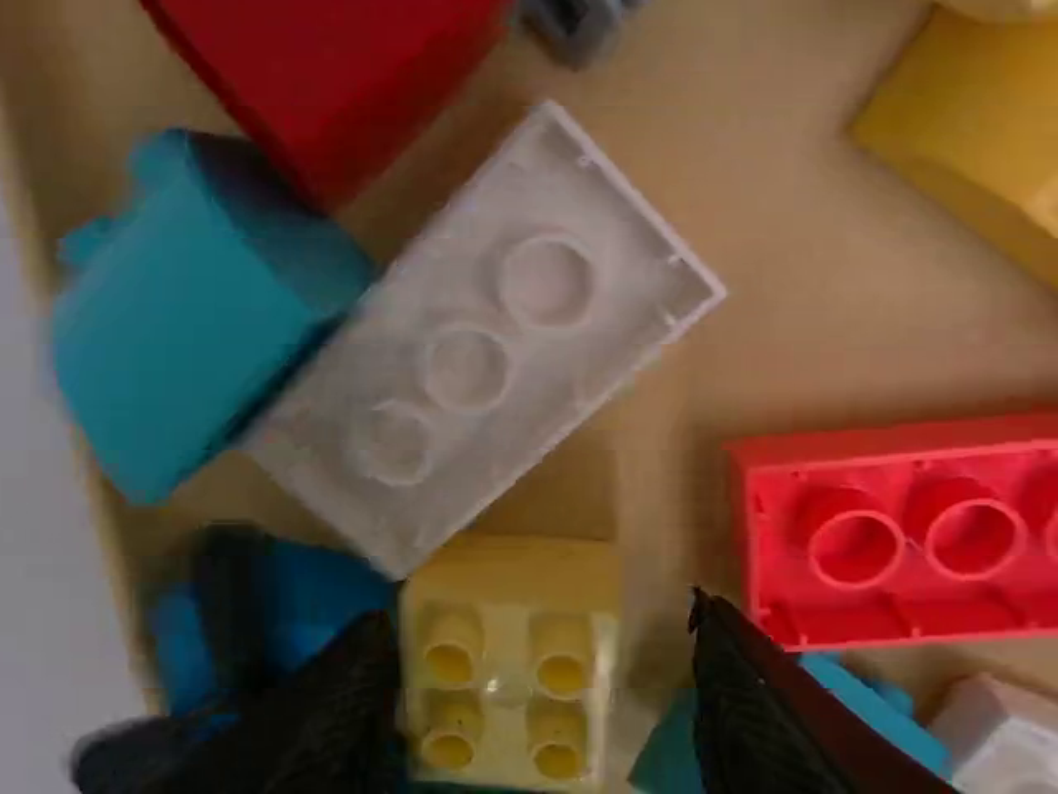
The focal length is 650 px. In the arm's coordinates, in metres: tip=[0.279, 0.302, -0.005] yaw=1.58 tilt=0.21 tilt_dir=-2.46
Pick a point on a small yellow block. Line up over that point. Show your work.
Small yellow block: pixel (509, 642)
Where the gripper would land: (546, 637)
Offset right in the image ≈ -0.004 m
Offset up in the image ≈ 0.004 m
Image right, in the arm's axes = (cos(yaw), sin(yaw)) = (cos(1.58), sin(1.58)) = (-0.009, 1.000)
Image up, in the arm's axes = (-sin(yaw), cos(yaw)) = (-1.000, -0.009)
Move = offset right × image right + offset up × image up = -0.004 × (-0.009, 1.000) + 0.004 × (-1.000, -0.009) = (-0.004, -0.004) m
New position = tip + move = (0.279, 0.302) + (-0.004, -0.004) = (0.275, 0.298) m
Length of the move = √((-0.004)² + (-0.004)²) = 0.006 m
Lined up already (within 0.02 m)? 0.006 < 0.02, so yes
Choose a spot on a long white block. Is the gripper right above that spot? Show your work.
Long white block: pixel (496, 339)
Where the gripper would land: (546, 637)
Offset right in the image ≈ -0.007 m
Offset up in the image ≈ 0.044 m
Image right, in the arm's axes = (cos(yaw), sin(yaw)) = (cos(1.58), sin(1.58)) = (-0.009, 1.000)
Image up, in the arm's axes = (-sin(yaw), cos(yaw)) = (-1.000, -0.009)
Move = offset right × image right + offset up × image up = -0.007 × (-0.009, 1.000) + 0.044 × (-1.000, -0.009) = (-0.044, -0.007) m
New position = tip + move = (0.279, 0.302) + (-0.044, -0.007) = (0.235, 0.295) m
Length of the move = √((-0.044)² + (-0.007)²) = 0.045 m
Lined up (within 0.02 m)? 0.045 ≥ 0.02, so no
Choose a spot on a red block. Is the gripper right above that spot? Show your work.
Red block: pixel (910, 530)
Where the gripper would land: (546, 637)
Offset right in the image ≈ 0.052 m
Offset up in the image ≈ 0.016 m
Image right, in the arm's axes = (cos(yaw), sin(yaw)) = (cos(1.58), sin(1.58)) = (-0.009, 1.000)
Image up, in the arm's axes = (-sin(yaw), cos(yaw)) = (-1.000, -0.009)
Move = offset right × image right + offset up × image up = 0.052 × (-0.009, 1.000) + 0.016 × (-1.000, -0.009) = (-0.016, 0.052) m
New position = tip + move = (0.279, 0.302) + (-0.016, 0.052) = (0.263, 0.354) m
Length of the move = √((-0.016)² + 0.052²) = 0.054 m
Lined up (within 0.02 m)? 0.054 ≥ 0.02, so no
